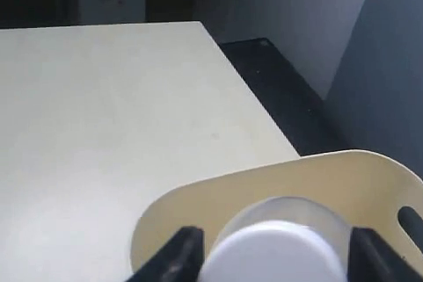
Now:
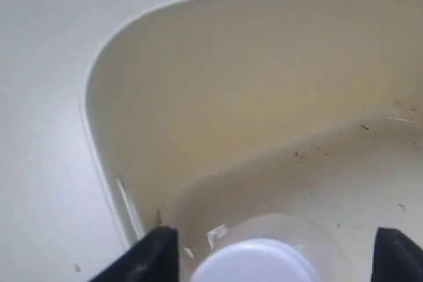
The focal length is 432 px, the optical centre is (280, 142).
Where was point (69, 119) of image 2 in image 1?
[72, 249]
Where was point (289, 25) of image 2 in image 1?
[257, 198]
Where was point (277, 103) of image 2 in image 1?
hidden
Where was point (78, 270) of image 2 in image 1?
out of view
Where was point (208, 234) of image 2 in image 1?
out of view
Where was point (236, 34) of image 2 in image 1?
[221, 205]
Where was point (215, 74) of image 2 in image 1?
[202, 229]
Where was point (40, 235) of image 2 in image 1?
out of view
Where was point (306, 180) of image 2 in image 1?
out of view
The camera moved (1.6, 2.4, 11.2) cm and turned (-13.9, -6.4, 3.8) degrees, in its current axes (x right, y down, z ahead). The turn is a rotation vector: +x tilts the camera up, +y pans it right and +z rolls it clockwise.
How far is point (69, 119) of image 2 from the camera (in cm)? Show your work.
In image 1: (72, 249)
Lens distortion: small
Without the rotation = (72, 249) rotated by (13.9, 6.4, -3.8) degrees = (138, 151)
Shift in x = 138 - 69 = 69 px
Pixels from centre = 138 - 280 = -142 px
Depth = (focal length × move right - pixels from centre × move ahead) / shift = (432 × 1.6 - (-142) × 11.2) / 69 = (691.2 - (-1590.4)) / 69 = 2281.6 / 69 = 33.1 cm
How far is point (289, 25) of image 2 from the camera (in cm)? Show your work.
In image 1: (257, 198)
Lens distortion: small
Without the rotation = (257, 198) rotated by (13.9, 6.4, -3.8) degrees = (306, 92)
Shift in y = 92 - 25 = 67 px
Pixels from centre = 92 - 142 = -50 px
Depth = (focal length × move down - pixels from centre × move ahead) / shift = (432 × 2.4 - (-50) × 11.2) / 67 = (1036.8 - (-560)) / 67 = 1596.8 / 67 = 23.8 cm
